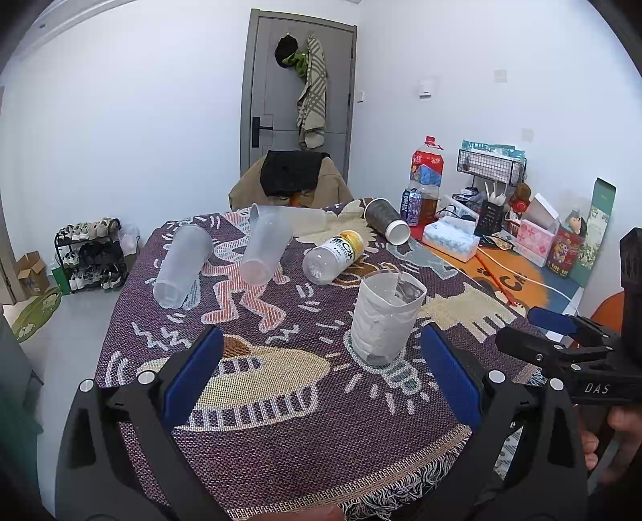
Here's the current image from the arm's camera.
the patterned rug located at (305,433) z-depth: 19.3 cm
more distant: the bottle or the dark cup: The dark cup
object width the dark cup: 7.2 cm
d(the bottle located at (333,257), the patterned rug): 27.5 cm
